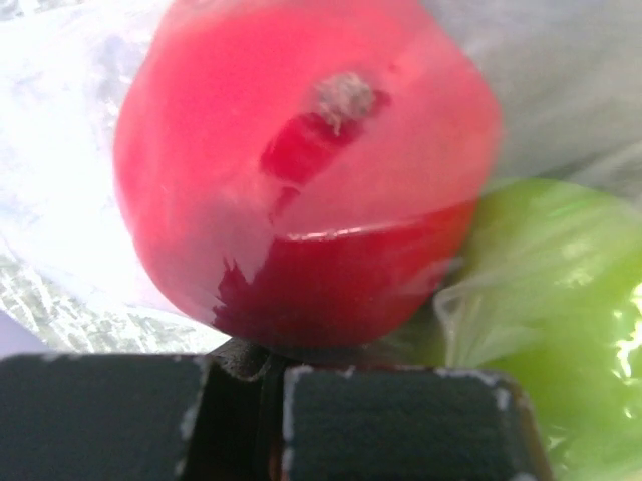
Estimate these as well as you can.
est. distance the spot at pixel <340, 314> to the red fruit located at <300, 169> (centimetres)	3.3
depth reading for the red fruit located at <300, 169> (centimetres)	7.8
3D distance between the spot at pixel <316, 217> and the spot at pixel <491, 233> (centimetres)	4.7
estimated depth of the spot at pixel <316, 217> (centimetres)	7.9
